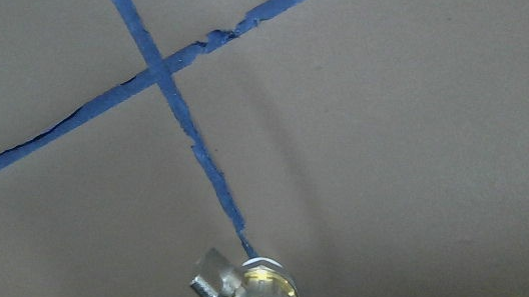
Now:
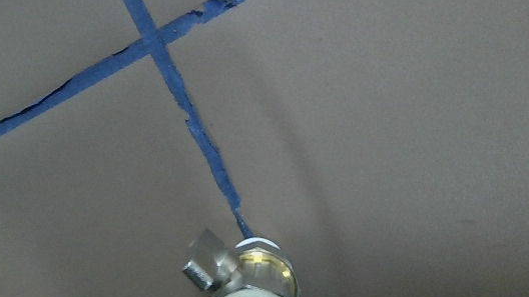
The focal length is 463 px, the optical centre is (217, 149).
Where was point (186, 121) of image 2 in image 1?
[192, 147]
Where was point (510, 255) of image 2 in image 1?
[506, 274]
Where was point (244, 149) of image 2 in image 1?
[248, 173]
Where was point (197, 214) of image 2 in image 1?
[204, 236]
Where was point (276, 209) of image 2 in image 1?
[279, 231]
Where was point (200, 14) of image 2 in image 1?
[204, 45]
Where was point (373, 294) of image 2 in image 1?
out of view
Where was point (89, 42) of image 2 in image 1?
[98, 72]
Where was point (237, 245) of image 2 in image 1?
[243, 264]
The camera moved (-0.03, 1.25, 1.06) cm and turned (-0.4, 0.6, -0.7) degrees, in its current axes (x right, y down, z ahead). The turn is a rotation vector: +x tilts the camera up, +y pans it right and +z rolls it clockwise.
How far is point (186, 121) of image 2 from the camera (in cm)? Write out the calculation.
Same point in image 1: (192, 147)
Lens distortion: small
Without the rotation = (192, 147) rotated by (0.4, -0.6, 0.7) degrees = (187, 143)
Shift in y = 143 - 121 = 22 px
Pixels from centre = 143 - 149 = -6 px
Depth = (focal length * move down - pixels from centre * move ahead) / shift = (463 * 1.25 - (-6) * 1.06) / 22 = (578.75 - (-6.36)) / 22 = 585.11 / 22 = 26.6 cm
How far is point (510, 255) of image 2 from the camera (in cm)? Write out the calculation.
Same point in image 1: (506, 274)
Lens distortion: small
Without the rotation = (506, 274) rotated by (0.4, -0.6, 0.7) degrees = (497, 273)
Shift in y = 273 - 255 = 18 px
Pixels from centre = 273 - 149 = 124 px
Depth = (focal length * move down - pixels from centre * move ahead) / shift = (463 * 1.25 - 124 * 1.06) / 18 = (578.75 - 131.44) / 18 = 447.31 / 18 = 24.9 cm
